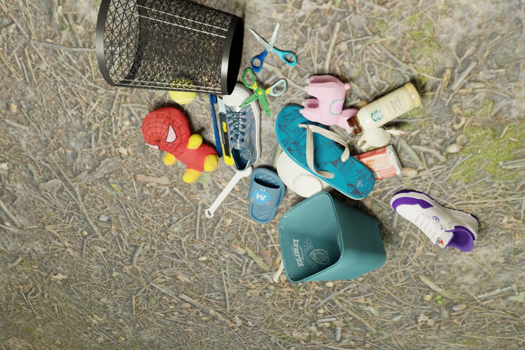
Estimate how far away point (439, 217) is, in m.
1.10
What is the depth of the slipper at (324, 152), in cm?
106.1
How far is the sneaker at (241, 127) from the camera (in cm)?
110.6
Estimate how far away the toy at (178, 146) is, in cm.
116.0
